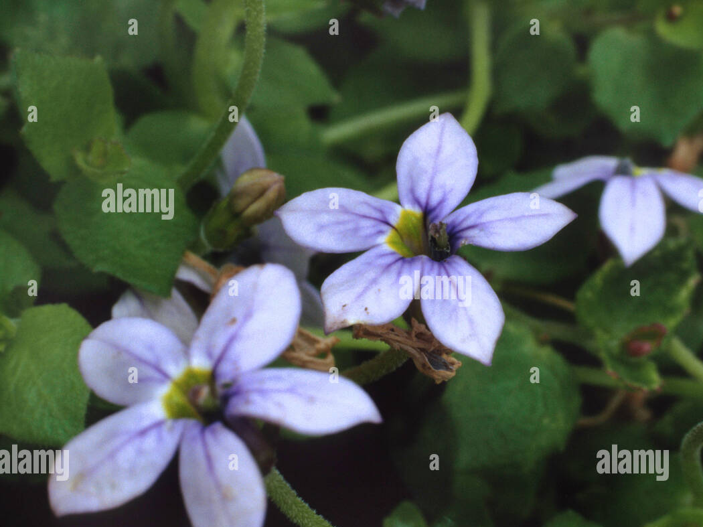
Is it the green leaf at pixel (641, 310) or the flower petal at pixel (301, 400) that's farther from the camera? The green leaf.
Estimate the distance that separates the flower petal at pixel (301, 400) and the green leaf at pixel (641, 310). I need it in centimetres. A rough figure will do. ~3 cm.
